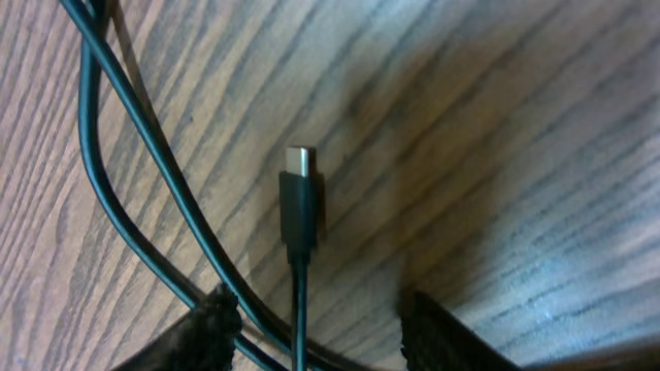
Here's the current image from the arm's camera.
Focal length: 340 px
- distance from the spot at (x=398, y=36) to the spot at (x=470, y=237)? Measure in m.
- approx. 0.06 m
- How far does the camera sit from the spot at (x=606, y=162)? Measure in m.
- approx. 0.08 m
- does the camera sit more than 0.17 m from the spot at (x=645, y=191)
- no
